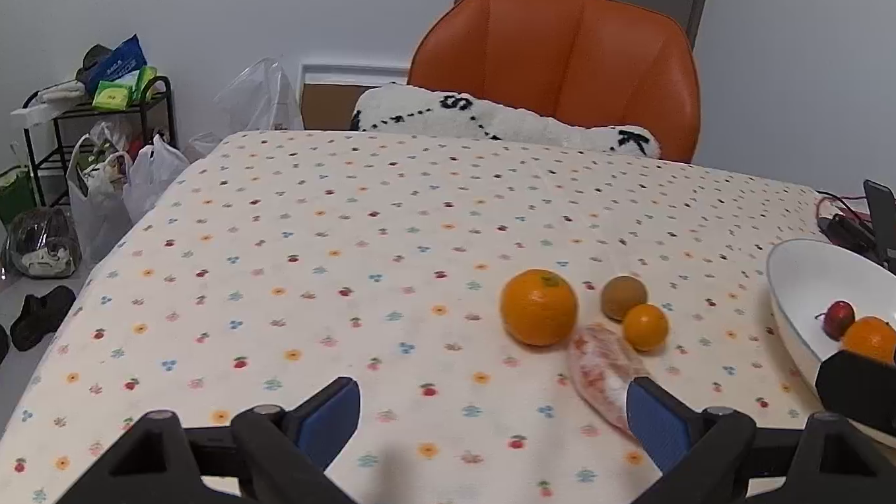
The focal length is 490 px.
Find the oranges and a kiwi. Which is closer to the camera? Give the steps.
Oranges: at (540, 306), depth ≈ 23.5 cm
Kiwi: at (622, 294), depth ≈ 26.7 cm
Compare the depths: 23.5 < 26.7
Closer: oranges
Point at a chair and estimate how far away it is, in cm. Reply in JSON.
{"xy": [568, 59], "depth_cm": 78.1}
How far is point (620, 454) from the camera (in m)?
0.200
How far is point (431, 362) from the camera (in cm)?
22.9
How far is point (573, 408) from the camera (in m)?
0.218
